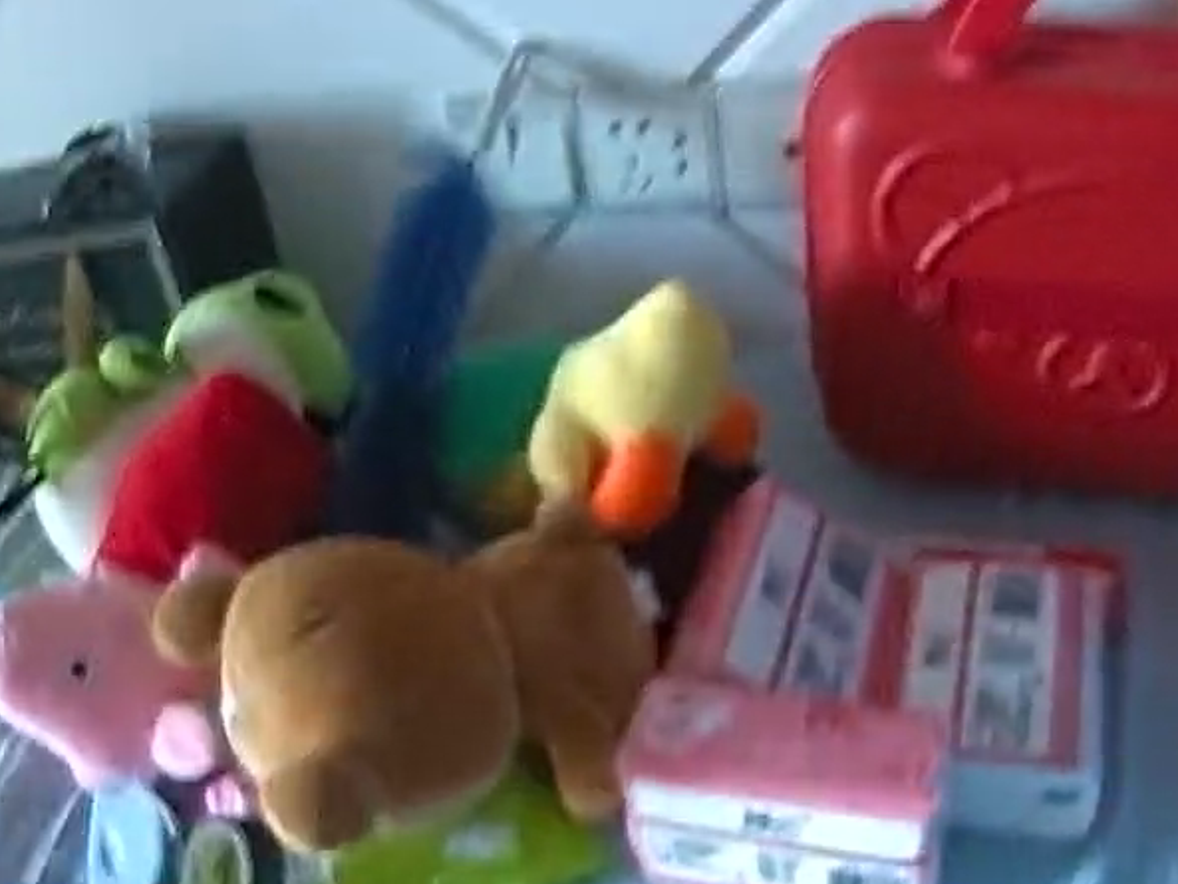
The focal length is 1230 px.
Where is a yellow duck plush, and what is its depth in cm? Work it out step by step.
Pixel: (636, 396)
Endpoints: (539, 492), (731, 351)
Apparent span = sqrt((731 - 539)^2 + (492 - 351)^2) = 238 px
Physical span ≈ 10.5 cm
Distance from the camera = focal length * physical span / apparent span = 1230 * 10.5 / 238 = 54.3 cm
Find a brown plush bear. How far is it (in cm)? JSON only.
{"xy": [382, 672], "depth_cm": 41.3}
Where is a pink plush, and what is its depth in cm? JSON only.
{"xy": [74, 664], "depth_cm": 46.9}
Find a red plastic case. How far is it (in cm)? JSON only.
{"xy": [1089, 251], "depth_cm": 52.4}
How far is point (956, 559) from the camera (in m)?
0.571
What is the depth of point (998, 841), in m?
0.492
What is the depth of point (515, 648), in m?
0.461
